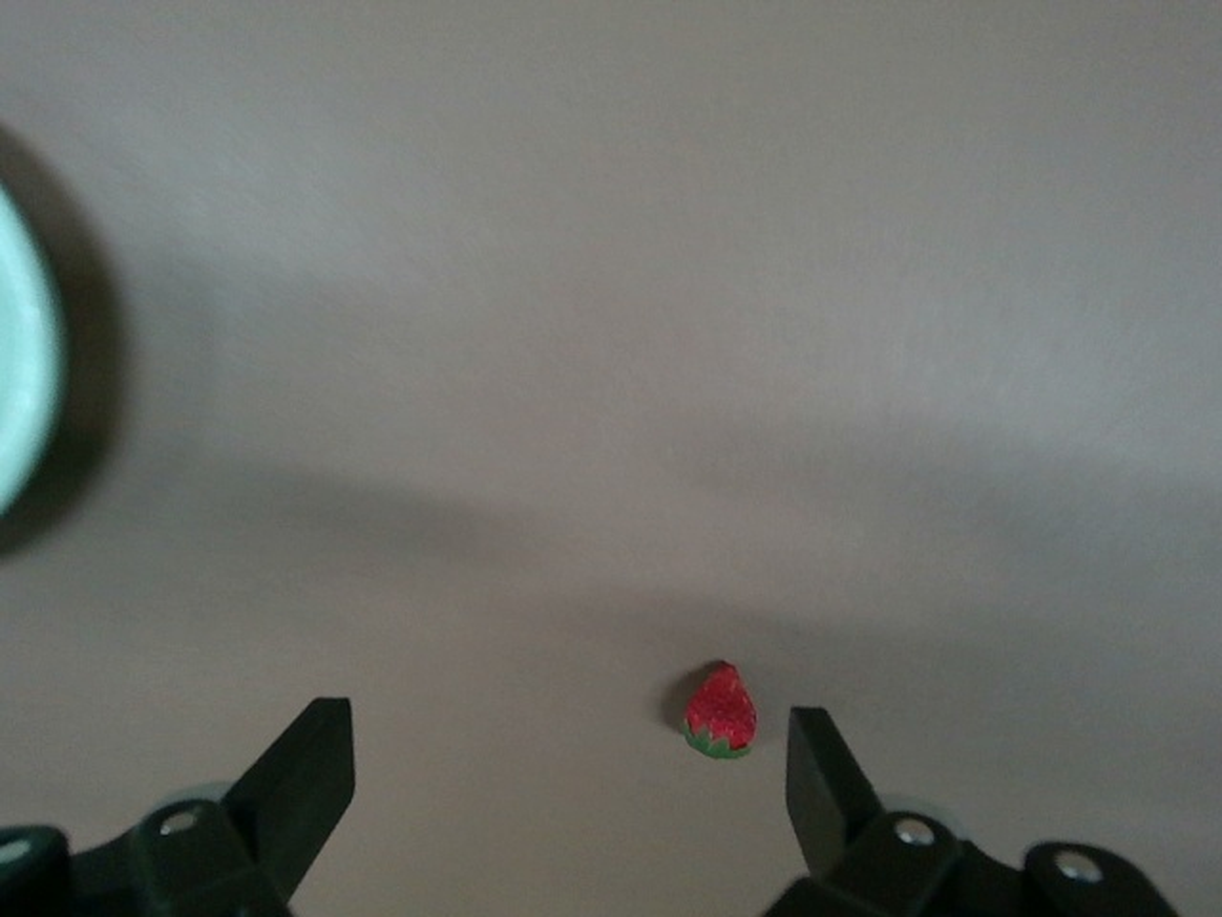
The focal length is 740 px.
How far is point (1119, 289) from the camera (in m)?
0.288
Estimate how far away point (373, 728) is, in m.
0.318
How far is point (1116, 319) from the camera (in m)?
0.291
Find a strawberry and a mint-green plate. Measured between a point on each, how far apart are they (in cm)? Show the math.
Strawberry: pixel (718, 721), depth ≈ 29.5 cm
Mint-green plate: pixel (31, 329), depth ≈ 26.9 cm
Offset in the image plane ≈ 29.7 cm
Depth offset = 29.5 - 26.9 = 2.6 cm
Straight-line distance = sqrt(offset in the image plane^2 + depth offset^2) = sqrt(29.7^2 + 2.6^2) = 29.8 cm
